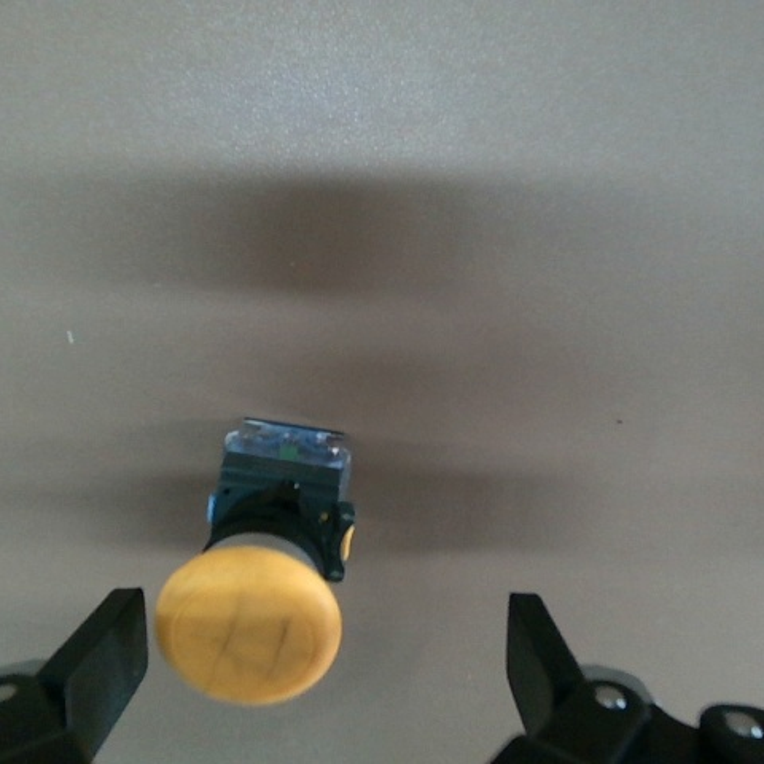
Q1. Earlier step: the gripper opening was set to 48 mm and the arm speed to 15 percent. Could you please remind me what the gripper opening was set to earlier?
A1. The gripper opening was set to 48 mm.

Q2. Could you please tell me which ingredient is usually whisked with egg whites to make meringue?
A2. Sugar.

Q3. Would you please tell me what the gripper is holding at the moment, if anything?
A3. Nothing.

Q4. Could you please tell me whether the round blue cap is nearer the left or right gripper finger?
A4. The cap is yellow, not blue; nearer the left.

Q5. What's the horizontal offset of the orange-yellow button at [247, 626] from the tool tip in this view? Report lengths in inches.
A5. 0.6 in to the left

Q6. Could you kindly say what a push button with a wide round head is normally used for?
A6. Pressing to control a machine or circuit.

